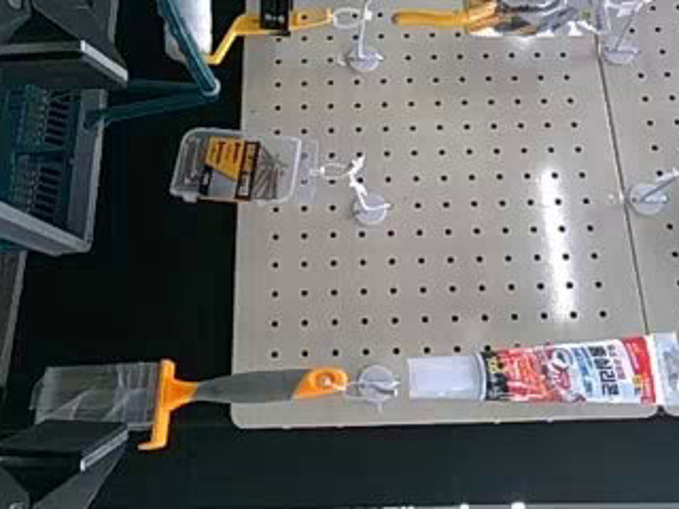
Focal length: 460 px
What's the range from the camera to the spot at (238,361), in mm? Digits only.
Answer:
441
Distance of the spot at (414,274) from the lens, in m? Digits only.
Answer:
0.454
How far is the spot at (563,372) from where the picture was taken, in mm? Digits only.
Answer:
338
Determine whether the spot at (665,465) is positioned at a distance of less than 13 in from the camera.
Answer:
No
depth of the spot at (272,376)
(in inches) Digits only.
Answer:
13.8
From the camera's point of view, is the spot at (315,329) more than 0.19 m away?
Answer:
Yes
